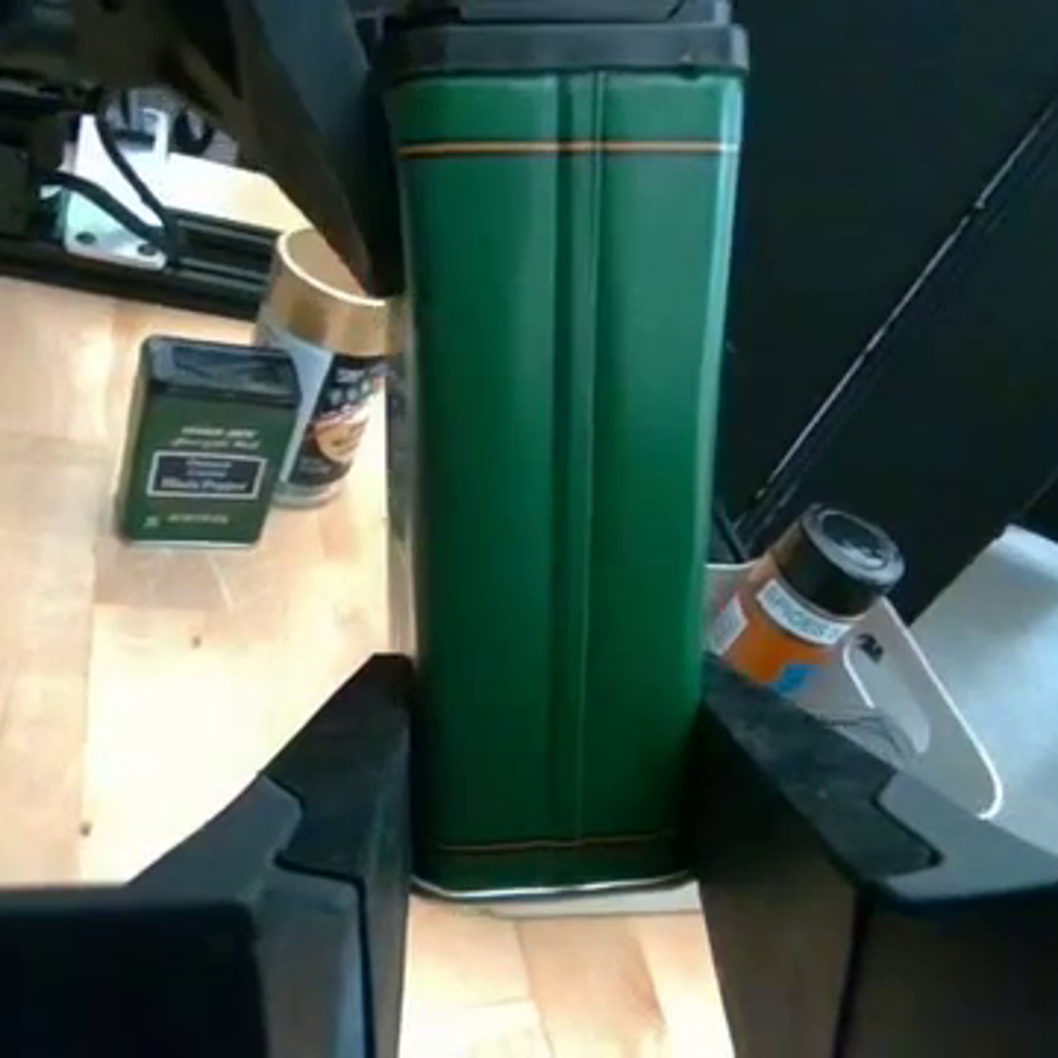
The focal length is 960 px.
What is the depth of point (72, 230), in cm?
48.8
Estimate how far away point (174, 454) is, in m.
0.359
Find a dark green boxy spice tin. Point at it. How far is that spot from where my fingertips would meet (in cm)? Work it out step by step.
Where the fingertips would meet: at (544, 696), depth: about 10.9 cm
Dark green boxy spice tin: at (565, 442), depth: about 8.3 cm
Forward = object depth - fingertip depth = 8.3 - 10.9 = -2.6 cm
Right of the fingertips: about -0.1 cm
Down from the fingertips: about -2.6 cm
Distance = sqrt(forward^2 + right^2 + down^2) = sqrt((-2.6)^2 + (-0.1)^2 + (-2.6)^2) = 3.7 cm
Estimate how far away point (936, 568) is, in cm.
179.4
